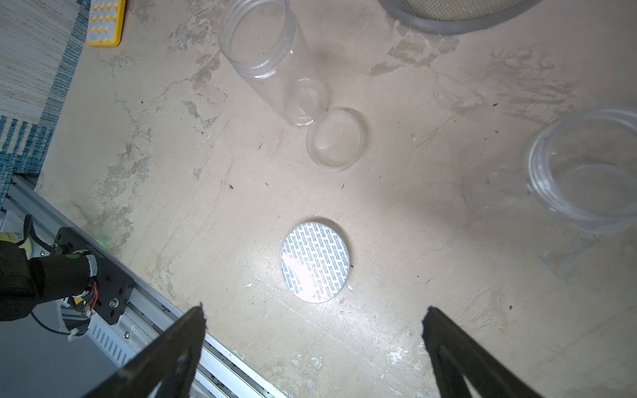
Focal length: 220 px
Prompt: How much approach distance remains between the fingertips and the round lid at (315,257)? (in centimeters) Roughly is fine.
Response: 14

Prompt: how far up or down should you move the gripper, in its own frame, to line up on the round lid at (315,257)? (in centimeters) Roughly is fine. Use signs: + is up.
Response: -8

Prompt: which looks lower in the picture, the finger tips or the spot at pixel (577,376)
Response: The spot at pixel (577,376)

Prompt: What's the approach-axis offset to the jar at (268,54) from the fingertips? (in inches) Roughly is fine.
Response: 5

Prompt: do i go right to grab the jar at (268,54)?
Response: No

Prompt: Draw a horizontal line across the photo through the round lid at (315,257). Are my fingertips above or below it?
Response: Below

